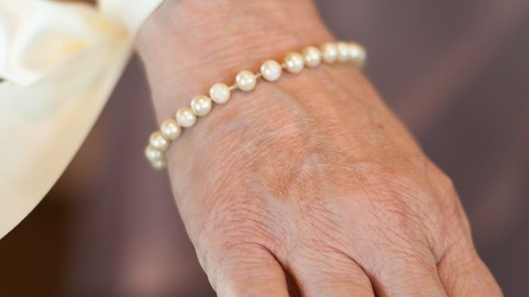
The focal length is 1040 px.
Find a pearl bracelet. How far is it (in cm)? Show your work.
Location: (246, 88)
Edges: (144, 149), (354, 41)
Size in the image = sqrt((354 - 144)^2 + (149 - 41)^2) = 236 px
Real size ≈ 7.1 cm
Depth = focal length * real size / size in the image = 1040 * 7.1 / 236 = 31.3 cm
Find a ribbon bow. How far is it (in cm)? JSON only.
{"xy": [41, 87], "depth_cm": 33.8}
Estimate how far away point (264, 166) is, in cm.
29.6
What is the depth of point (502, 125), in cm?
43.5
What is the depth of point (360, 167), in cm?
29.6
